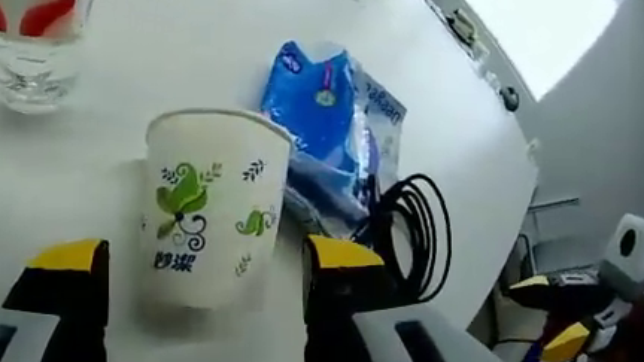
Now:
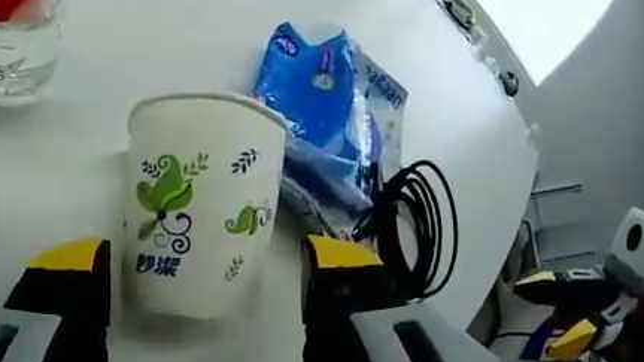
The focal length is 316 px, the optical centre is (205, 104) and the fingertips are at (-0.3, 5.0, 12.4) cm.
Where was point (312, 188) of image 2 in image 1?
[312, 198]
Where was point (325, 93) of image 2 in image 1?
[327, 109]
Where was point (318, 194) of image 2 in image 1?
[318, 203]
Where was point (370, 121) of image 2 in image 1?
[369, 136]
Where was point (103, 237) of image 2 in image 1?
[105, 238]
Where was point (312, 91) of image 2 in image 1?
[314, 107]
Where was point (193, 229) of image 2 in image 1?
[207, 229]
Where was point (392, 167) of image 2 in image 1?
[389, 180]
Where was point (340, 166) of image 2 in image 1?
[339, 177]
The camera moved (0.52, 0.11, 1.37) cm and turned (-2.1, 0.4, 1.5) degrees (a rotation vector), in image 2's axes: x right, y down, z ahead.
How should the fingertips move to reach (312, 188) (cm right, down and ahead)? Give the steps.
Same point in image 1: (312, 198)
Lens distortion: small
With the camera's turn undone = (312, 198) rotated by (2.1, -0.4, -1.5) degrees = (311, 183)
Disparity in y = 183 − 188 = -5 px, too small to triangulate
Depth ≈ 17.1 cm
Right of the camera ≈ 6.2 cm
Down from the camera ≈ 4.9 cm
Offset = (right, down, depth) − fingertips = (6.2, 4.9, 17.1) − (-0.3, 5.0, 12.4) = (6.5, -0.1, 4.7) cm
Between the fingers? no
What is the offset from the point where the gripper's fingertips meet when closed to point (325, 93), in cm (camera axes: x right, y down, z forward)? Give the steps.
Same point in image 1: (327, 109)
Lens distortion: small
With the camera's turn undone = (327, 109) rotated by (2.1, -0.4, -1.5) degrees = (324, 94)
Disparity in x = 324 − 325 = -1 px, too small to triangulate
Depth ≈ 21.4 cm
Right of the camera ≈ 8.6 cm
Down from the camera ≈ -0.8 cm
Offset = (right, down, depth) − fingertips = (8.6, -0.8, 21.4) − (-0.3, 5.0, 12.4) = (8.9, -5.8, 9.0) cm
Between the fingers? no
